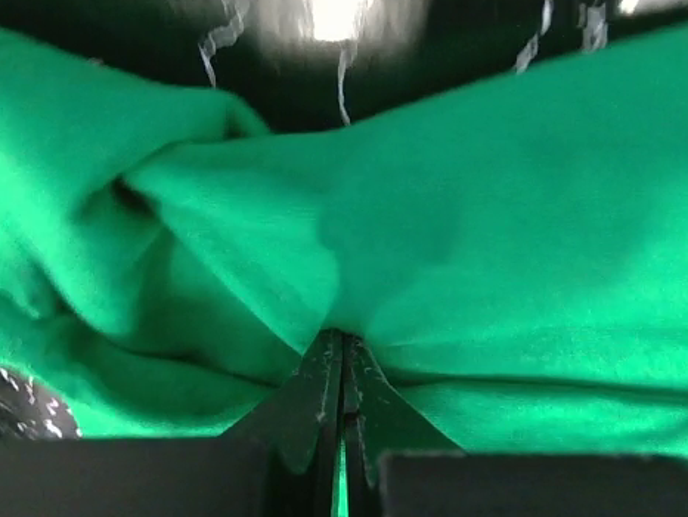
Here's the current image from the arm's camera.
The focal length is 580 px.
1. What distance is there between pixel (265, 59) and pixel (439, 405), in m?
0.086 m
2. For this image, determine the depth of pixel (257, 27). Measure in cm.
10.0 cm
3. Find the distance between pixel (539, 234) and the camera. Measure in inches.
4.0 in
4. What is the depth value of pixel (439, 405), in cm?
13.6 cm
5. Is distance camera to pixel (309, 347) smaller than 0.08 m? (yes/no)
no
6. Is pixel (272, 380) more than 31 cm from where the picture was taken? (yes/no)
no
